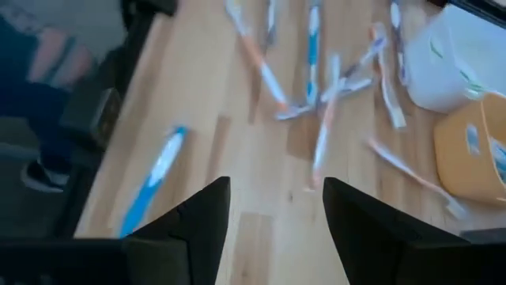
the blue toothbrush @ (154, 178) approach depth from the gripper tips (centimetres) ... 11.8
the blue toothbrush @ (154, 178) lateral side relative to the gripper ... left
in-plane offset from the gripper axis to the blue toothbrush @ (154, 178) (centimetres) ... left 10.4 and down 6.0
